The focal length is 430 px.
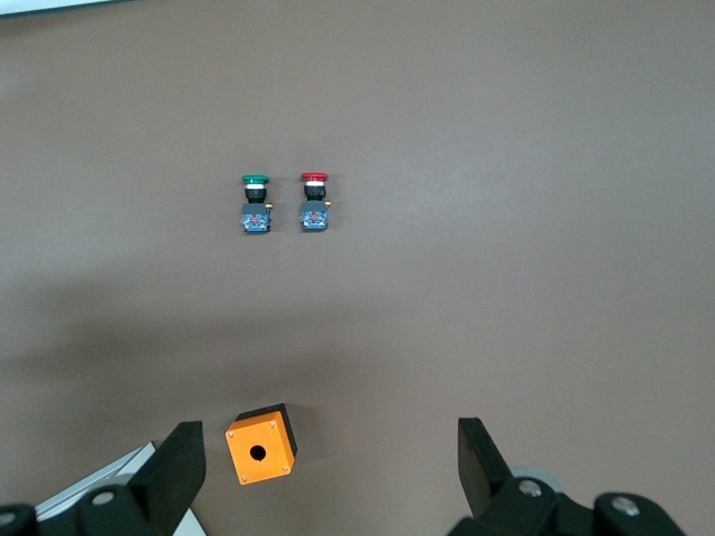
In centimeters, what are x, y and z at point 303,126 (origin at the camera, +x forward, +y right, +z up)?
(60.9, -8.0, 20.2)

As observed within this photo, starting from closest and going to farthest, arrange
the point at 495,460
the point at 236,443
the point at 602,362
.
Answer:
the point at 495,460, the point at 236,443, the point at 602,362

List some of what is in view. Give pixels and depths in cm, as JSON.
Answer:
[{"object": "orange box", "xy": [263, 444], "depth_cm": 58.2}]

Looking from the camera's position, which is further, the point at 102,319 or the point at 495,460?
the point at 102,319

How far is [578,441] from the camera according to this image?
636mm

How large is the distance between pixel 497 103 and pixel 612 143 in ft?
0.562

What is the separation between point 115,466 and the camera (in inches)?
24.85

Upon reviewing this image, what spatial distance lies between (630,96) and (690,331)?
0.346 metres

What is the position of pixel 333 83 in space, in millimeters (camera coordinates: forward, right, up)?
(603, -37, 261)

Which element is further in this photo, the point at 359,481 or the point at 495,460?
the point at 359,481

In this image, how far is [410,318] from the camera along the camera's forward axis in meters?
0.627

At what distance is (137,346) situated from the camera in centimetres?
63.9

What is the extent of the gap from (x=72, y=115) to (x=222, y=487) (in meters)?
0.592

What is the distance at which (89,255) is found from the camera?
0.629m

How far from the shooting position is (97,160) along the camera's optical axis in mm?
619

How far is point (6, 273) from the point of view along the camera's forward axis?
63.3 cm

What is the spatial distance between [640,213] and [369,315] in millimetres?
412

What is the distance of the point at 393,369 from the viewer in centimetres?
63.4
